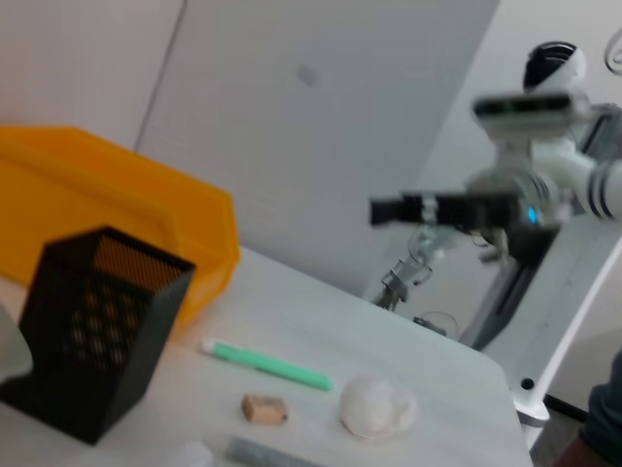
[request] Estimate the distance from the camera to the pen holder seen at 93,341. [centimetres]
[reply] Roughly 35.0 centimeters
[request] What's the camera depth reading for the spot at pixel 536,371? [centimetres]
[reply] Roughly 206.2 centimeters
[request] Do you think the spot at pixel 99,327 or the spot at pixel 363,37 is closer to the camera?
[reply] The spot at pixel 99,327
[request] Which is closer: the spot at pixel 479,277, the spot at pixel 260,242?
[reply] The spot at pixel 260,242
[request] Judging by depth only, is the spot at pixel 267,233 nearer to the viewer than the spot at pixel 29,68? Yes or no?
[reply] No
